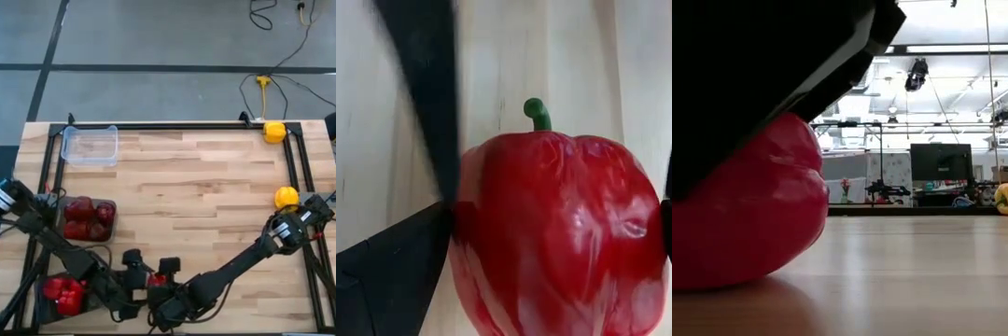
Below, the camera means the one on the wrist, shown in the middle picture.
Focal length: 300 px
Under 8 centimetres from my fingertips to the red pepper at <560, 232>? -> Yes
